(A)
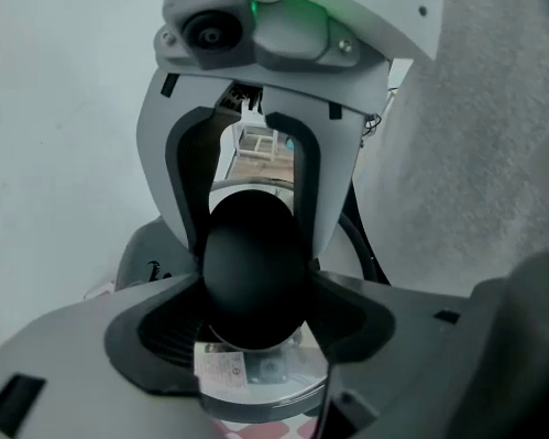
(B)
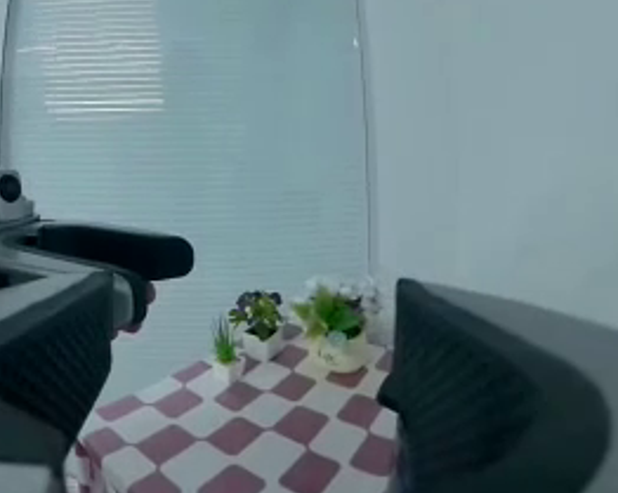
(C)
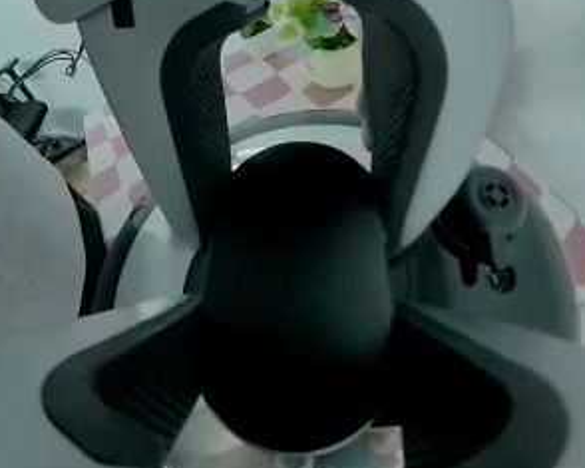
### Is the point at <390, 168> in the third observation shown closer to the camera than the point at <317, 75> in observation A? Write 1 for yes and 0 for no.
0

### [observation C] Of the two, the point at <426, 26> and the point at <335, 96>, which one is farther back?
point at <335, 96>

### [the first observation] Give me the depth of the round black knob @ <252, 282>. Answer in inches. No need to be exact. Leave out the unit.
3

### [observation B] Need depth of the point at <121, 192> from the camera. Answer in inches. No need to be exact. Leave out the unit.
35

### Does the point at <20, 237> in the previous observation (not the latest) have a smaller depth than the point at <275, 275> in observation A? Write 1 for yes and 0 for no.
0

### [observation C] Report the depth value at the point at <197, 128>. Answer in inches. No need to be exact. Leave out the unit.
4

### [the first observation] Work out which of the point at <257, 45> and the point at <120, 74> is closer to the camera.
point at <257, 45>

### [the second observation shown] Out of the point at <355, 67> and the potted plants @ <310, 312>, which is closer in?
potted plants @ <310, 312>

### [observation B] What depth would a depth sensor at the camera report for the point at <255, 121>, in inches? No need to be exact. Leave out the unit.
36

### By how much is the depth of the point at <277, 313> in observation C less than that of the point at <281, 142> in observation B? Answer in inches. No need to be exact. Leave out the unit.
34

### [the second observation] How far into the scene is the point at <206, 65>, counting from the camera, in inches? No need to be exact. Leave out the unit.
33

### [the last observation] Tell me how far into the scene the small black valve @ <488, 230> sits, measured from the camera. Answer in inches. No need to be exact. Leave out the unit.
4

